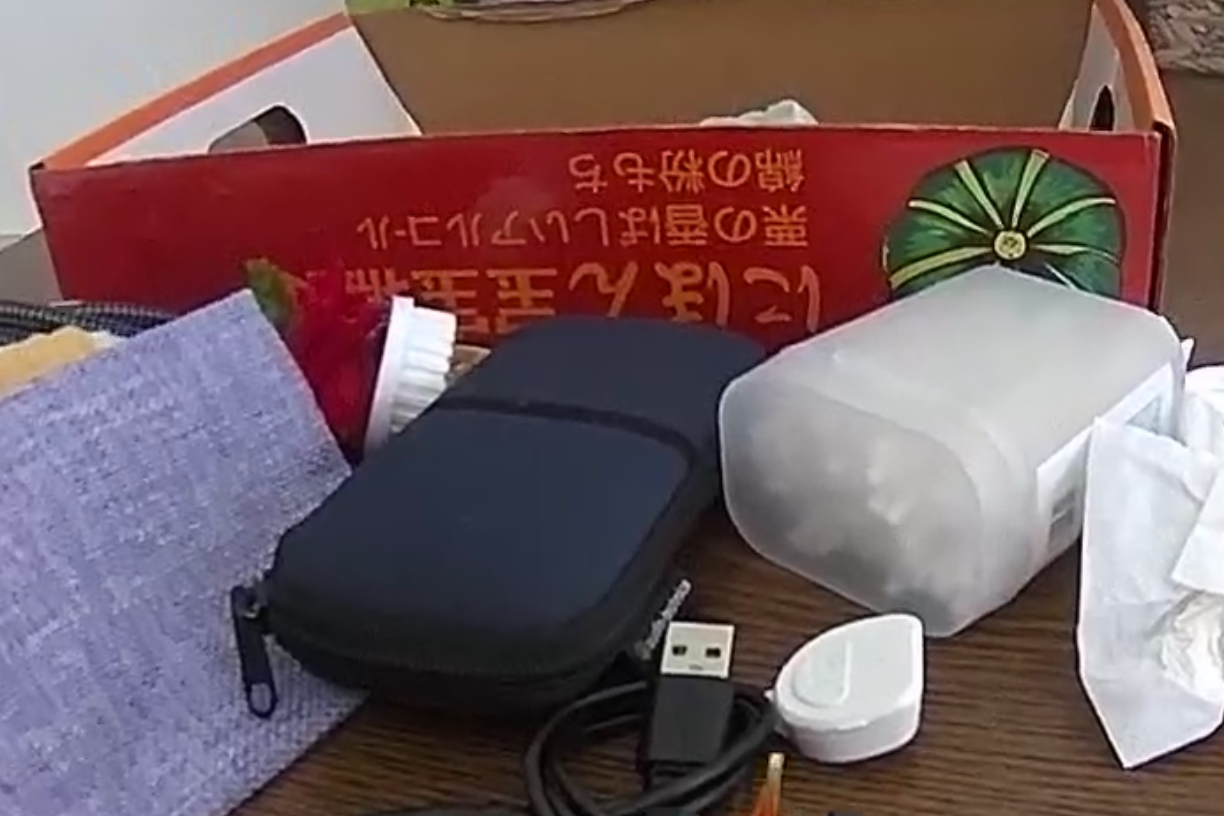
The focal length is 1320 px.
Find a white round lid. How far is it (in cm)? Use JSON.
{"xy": [852, 689], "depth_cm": 22.2}
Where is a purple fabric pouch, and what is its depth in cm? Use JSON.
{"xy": [101, 562], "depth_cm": 22.8}
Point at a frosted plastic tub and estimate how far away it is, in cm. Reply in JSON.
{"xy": [949, 438], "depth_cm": 23.5}
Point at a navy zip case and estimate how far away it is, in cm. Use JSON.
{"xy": [490, 527], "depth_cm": 23.9}
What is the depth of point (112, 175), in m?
0.34
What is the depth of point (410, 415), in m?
0.30
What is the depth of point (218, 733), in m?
0.23
